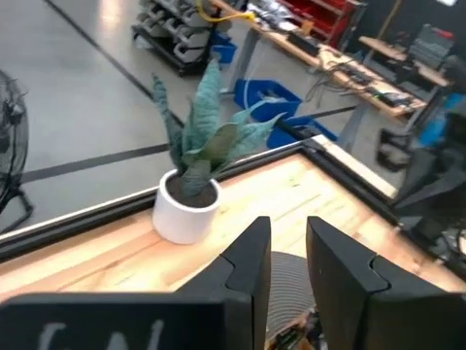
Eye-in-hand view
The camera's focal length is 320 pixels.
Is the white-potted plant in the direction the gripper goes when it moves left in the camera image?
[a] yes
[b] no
a
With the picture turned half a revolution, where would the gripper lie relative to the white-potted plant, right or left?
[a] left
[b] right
a
